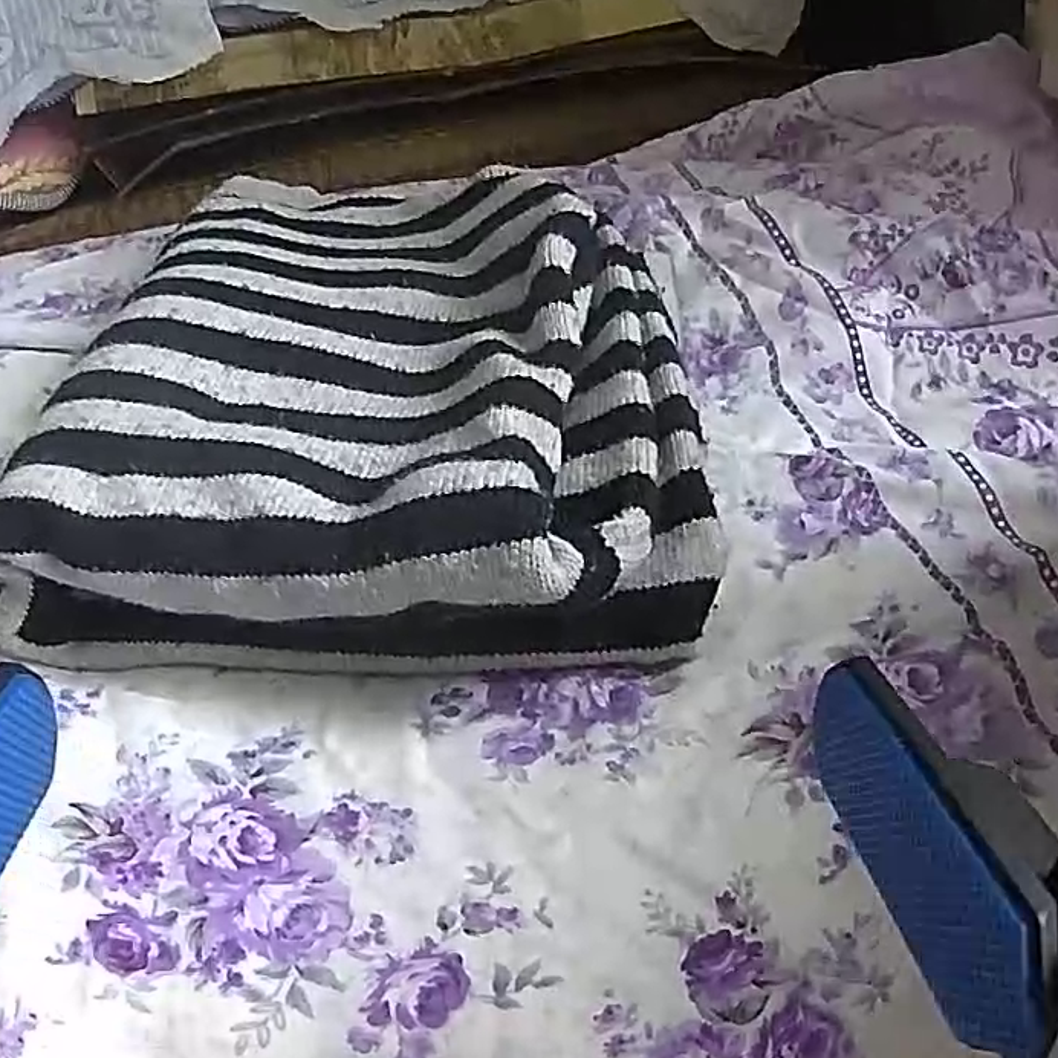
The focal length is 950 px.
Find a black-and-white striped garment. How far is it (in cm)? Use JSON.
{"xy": [369, 430], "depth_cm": 25.8}
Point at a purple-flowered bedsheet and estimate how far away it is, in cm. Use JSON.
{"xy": [352, 1017], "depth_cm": 15.0}
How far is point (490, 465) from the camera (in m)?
0.214
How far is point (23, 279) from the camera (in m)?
0.444
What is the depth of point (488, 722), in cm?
21.7
